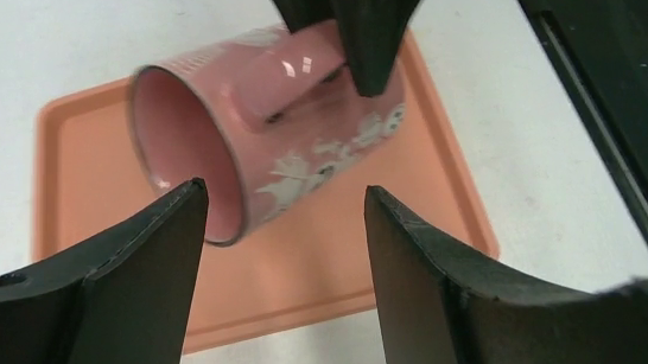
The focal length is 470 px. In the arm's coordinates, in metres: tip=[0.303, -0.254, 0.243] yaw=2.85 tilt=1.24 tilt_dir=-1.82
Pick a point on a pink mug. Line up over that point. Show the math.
Pink mug: at (276, 125)
Going straight down, the gripper lands at: (326, 265)
Error right in the picture ≈ -0.005 m
Error up in the picture ≈ 0.032 m
Picture right, in the arm's axes = (cos(yaw), sin(yaw)) = (cos(2.85), sin(2.85)) = (-0.958, 0.287)
Picture up, in the arm's axes = (-sin(yaw), cos(yaw)) = (-0.287, -0.958)
Move = error right × picture right + error up × picture up = -0.005 × (-0.958, 0.287) + 0.032 × (-0.287, -0.958) = (-0.004, -0.032) m
Target = tip + move = (0.303, -0.254) + (-0.004, -0.032) = (0.299, -0.286) m
Distance to move = √((-0.004)² + (-0.032)²) = 0.032 m
Lined up already (within 0.02 m)? 0.032 ≥ 0.02, so no
